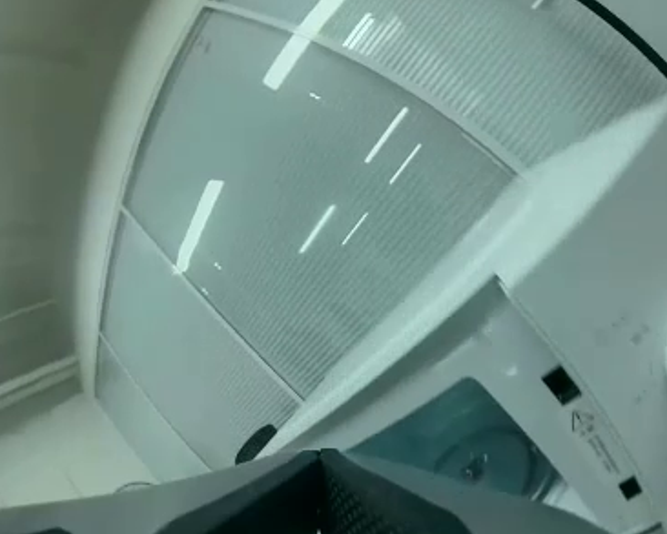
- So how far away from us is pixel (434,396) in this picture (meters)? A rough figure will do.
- 0.14 m.
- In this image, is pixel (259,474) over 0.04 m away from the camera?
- Yes.
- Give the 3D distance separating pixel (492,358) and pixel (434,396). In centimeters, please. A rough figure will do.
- 4 cm.
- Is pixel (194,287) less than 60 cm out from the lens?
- No.
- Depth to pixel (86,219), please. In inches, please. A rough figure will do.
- 65 in.
